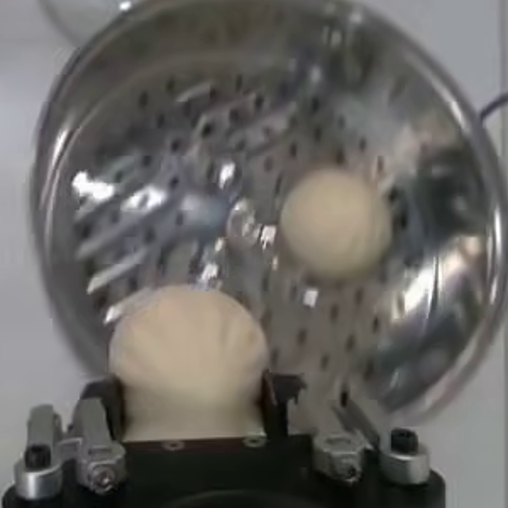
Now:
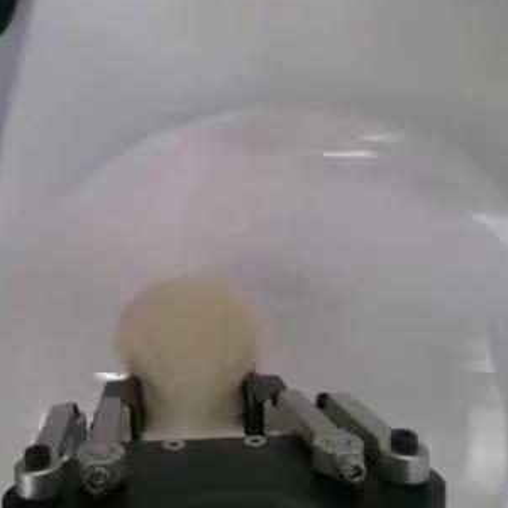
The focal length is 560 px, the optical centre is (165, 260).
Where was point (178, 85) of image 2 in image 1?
out of view
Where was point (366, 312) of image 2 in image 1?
out of view
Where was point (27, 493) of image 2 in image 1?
on the gripper
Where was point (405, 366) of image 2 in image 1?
out of view
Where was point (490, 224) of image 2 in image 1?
out of view
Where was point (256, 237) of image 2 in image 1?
out of view
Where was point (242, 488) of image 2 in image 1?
on the gripper
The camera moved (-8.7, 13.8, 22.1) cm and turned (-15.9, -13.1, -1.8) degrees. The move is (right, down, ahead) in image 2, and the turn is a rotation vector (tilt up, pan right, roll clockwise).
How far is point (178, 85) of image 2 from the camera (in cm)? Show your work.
Same point in image 1: out of view, so can't triangulate
Estimated depth ≈ 30.0 cm
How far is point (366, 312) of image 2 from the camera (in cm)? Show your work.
Same point in image 1: out of view, so can't triangulate
Estimated depth ≈ 28.9 cm
